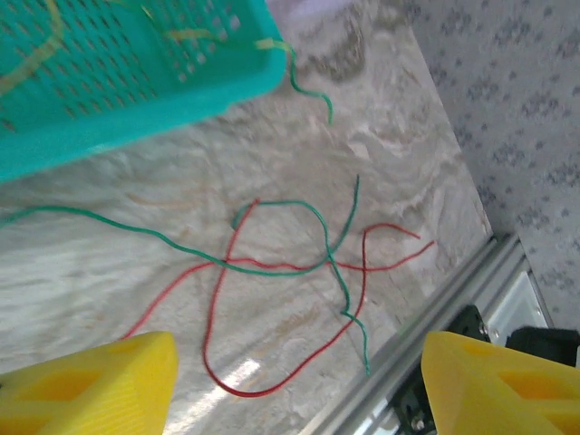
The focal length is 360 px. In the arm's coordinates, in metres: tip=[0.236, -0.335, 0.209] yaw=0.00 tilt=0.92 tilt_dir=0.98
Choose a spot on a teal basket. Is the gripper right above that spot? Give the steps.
Teal basket: pixel (120, 83)
Spot straight below the gripper: (135, 331)
Error right in the image ≈ -0.034 m
Error up in the image ≈ 0.179 m
Image right, in the arm's axes = (cos(yaw), sin(yaw)) = (cos(0.00), sin(0.00)) = (1.000, 0.000)
Image up, in the arm's axes = (-sin(yaw), cos(yaw)) = (0.000, 1.000)
Move = error right × image right + error up × image up = -0.034 × (1.000, 0.000) + 0.179 × (0.000, 1.000) = (-0.034, 0.179) m
New position = tip + move = (0.236, -0.335) + (-0.034, 0.179) = (0.202, -0.156) m
Distance to move = √((-0.034)² + 0.179²) = 0.182 m
Lined up (within 0.02 m)? 0.182 ≥ 0.02, so no
